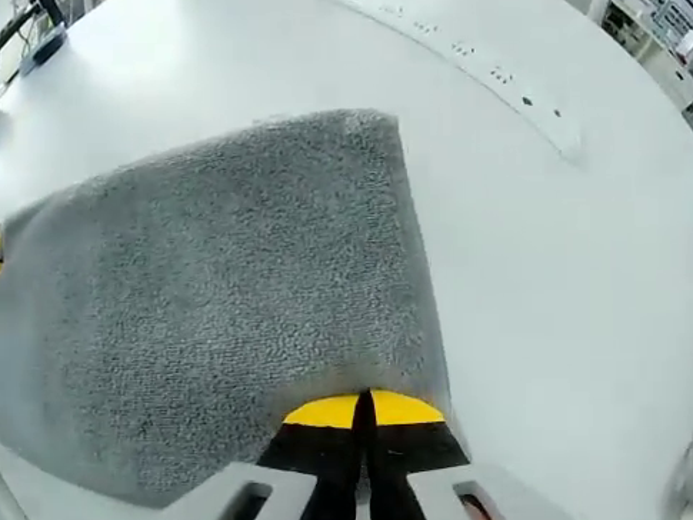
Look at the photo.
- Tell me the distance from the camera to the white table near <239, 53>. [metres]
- 0.184 metres.
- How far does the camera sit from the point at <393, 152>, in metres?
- 0.128 metres.
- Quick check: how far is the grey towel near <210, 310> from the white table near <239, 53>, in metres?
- 0.195 metres.
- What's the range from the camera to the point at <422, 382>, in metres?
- 0.112 metres.
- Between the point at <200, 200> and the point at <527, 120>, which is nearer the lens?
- The point at <200, 200>.
